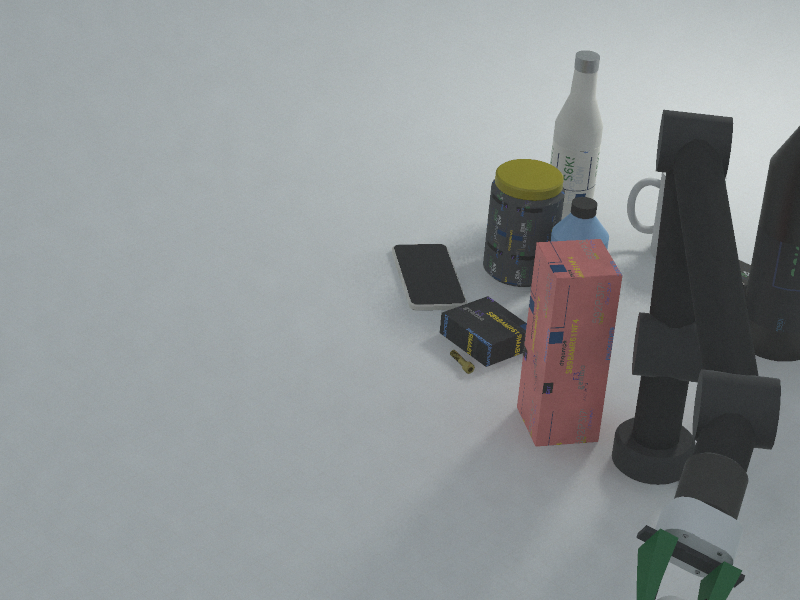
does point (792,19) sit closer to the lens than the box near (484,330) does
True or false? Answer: False
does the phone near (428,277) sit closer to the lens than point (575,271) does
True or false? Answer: False
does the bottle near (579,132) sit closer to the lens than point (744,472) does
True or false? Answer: False
